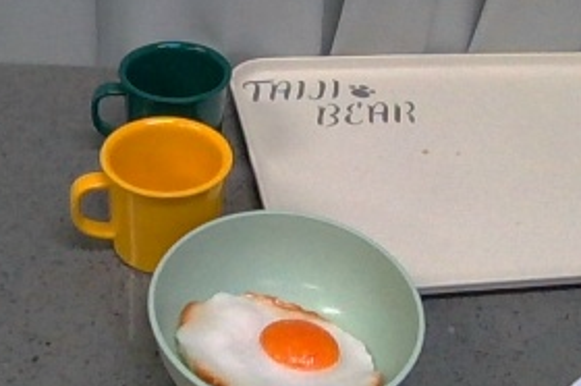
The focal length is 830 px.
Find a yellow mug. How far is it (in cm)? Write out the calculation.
Pixel: (164, 173)
Endpoints: (112, 243), (202, 125)
Size in the image = √((202 - 112)² + (243 - 125)²) = 148 px
True size ≈ 8.9 cm
Distance from the camera = focal length · true size / size in the image = 830 · 8.9 / 148 = 49.9 cm
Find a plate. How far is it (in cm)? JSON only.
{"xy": [496, 169], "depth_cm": 59.8}
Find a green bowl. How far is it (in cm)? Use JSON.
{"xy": [312, 262], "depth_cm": 45.8}
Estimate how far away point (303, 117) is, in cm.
63.8
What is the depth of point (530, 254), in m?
0.525
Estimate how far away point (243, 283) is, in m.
0.457
